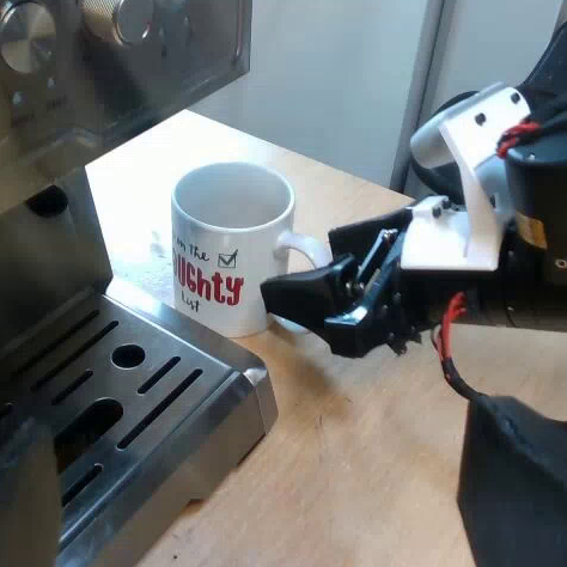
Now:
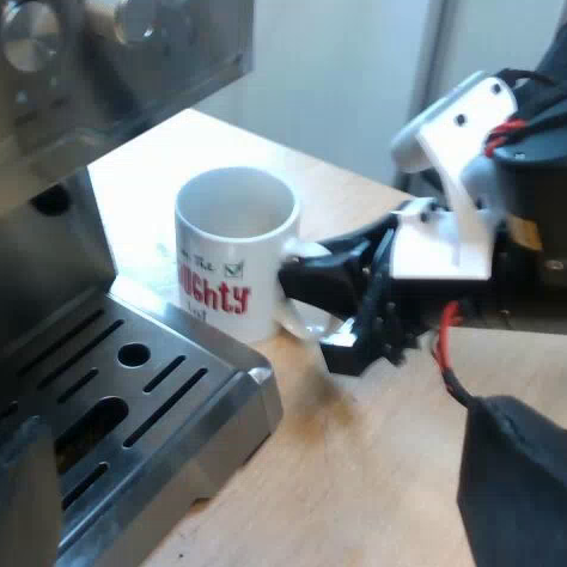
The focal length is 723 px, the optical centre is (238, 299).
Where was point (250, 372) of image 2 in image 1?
[245, 373]
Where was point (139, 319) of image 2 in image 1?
[134, 320]
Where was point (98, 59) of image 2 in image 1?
[95, 60]
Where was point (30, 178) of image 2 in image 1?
[26, 179]
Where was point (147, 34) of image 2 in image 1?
[145, 34]
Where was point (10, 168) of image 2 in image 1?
[6, 169]
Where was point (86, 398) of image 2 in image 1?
[81, 400]
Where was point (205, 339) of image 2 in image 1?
[199, 339]
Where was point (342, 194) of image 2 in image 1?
[338, 195]
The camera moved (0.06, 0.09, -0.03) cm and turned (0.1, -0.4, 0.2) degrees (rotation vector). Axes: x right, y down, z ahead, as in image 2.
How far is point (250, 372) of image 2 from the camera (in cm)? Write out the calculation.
Match in image 1: (245, 373)
Lens distortion: small
Corrected for the turn = (245, 373) rotated by (-0.1, 0.4, -0.2) degrees = (250, 374)
Disparity in y = 374 − 372 = 2 px, too small to triangulate
Estimated depth ≈ 40.1 cm
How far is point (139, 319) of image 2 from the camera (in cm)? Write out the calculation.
Match in image 1: (134, 320)
Lens distortion: small
Corrected for the turn = (134, 320) rotated by (-0.1, 0.4, -0.2) degrees = (139, 322)
Disparity in y = 322 − 319 = 3 px, too small to triangulate
Estimated depth ≈ 42.9 cm
